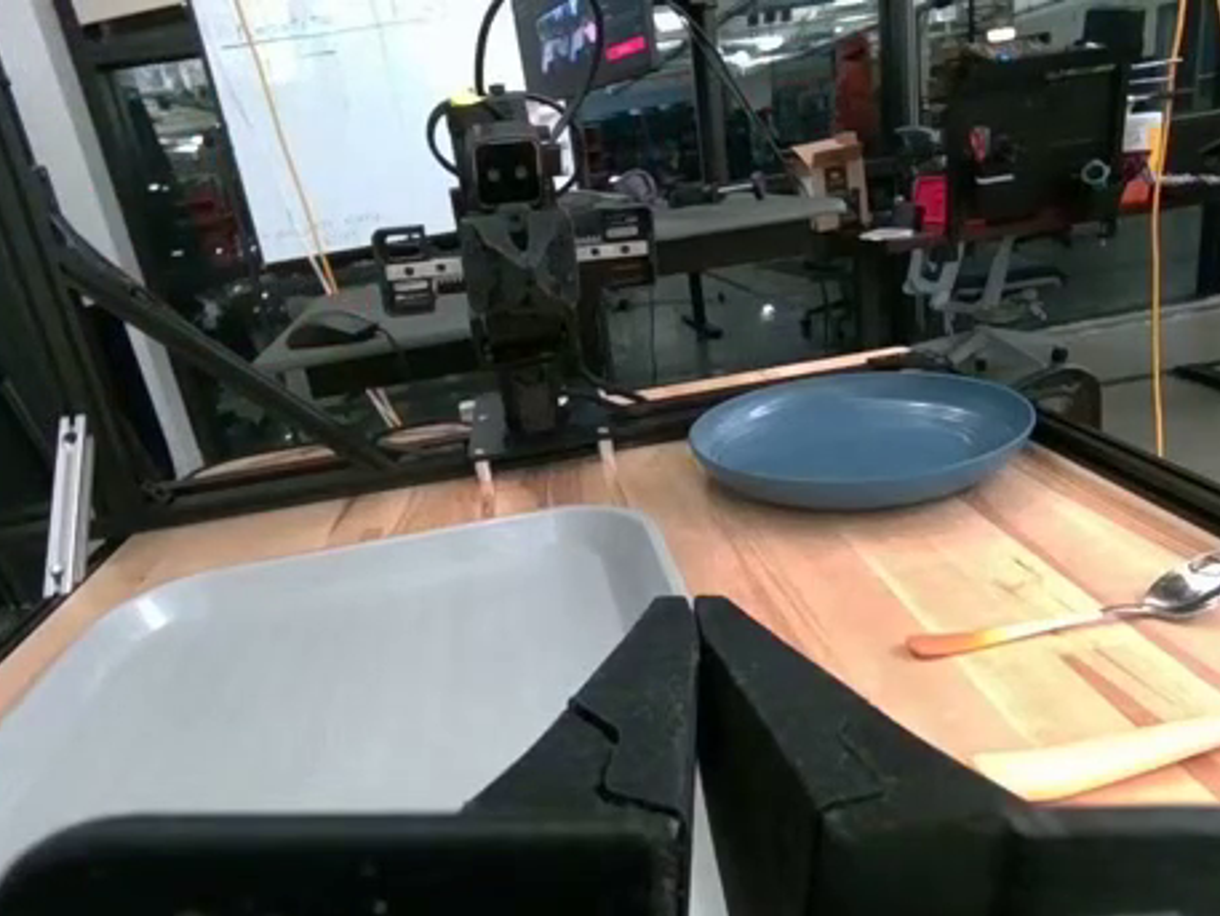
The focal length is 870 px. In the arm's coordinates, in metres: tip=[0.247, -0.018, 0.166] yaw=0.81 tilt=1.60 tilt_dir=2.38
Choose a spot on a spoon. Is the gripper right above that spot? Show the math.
Spoon: pixel (1215, 575)
Spot straight below the gripper: below the image
Gap right in the image: about 0.261 m
Gap up in the image: about 0.281 m
Image right, in the arm's axes = (cos(yaw), sin(yaw)) = (cos(0.81), sin(0.81)) = (0.689, 0.724)
Image up, in the arm's axes = (-sin(yaw), cos(yaw)) = (-0.724, 0.689)
Move = gap right * image right + gap up * image up = 0.261 * (0.689, 0.724) + 0.281 * (-0.724, 0.689) = (-0.024, 0.383) m
Target = tip + move = (0.247, -0.018) + (-0.024, 0.383) = (0.223, 0.365) m
Distance to move = sqrt((-0.024)^2 + 0.383^2) = 0.384 m
Lined up (within 0.02 m)? 0.384 >= 0.02, so no
